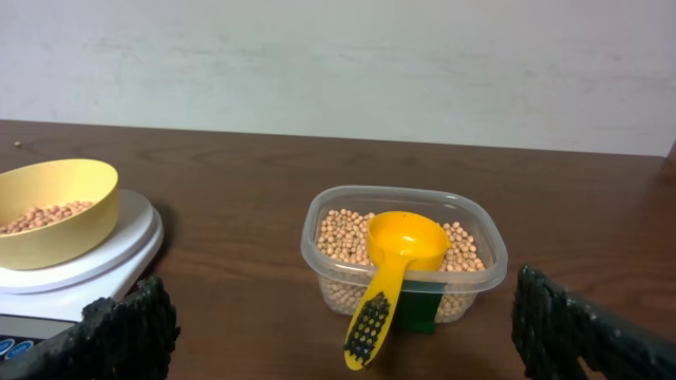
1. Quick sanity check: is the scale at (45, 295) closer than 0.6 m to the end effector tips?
yes
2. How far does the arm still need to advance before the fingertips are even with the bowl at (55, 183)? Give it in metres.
0.229 m
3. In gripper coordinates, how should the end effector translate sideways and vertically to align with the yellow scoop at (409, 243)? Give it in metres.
0.061 m to the right; 0.088 m down
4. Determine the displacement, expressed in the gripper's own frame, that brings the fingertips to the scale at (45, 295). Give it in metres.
0.231 m to the left; 0.119 m down; 0.137 m forward
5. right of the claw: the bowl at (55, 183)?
no
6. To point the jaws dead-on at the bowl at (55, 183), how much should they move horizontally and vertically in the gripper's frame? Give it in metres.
0.274 m to the left; 0.062 m down
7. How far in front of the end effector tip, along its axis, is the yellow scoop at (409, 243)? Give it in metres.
0.168 m
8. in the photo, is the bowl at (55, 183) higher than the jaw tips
yes
